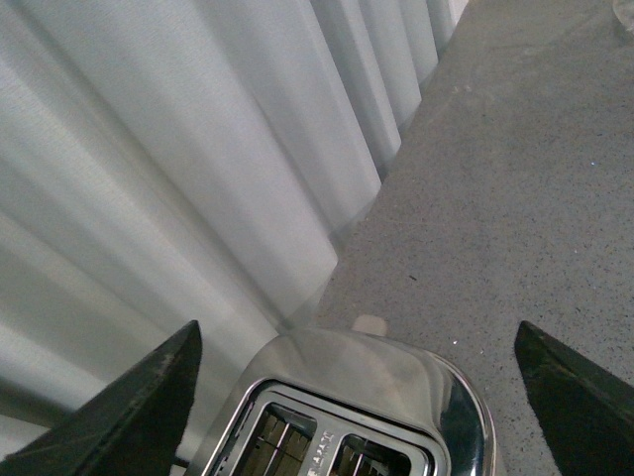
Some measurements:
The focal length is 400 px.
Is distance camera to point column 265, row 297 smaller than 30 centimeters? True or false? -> False
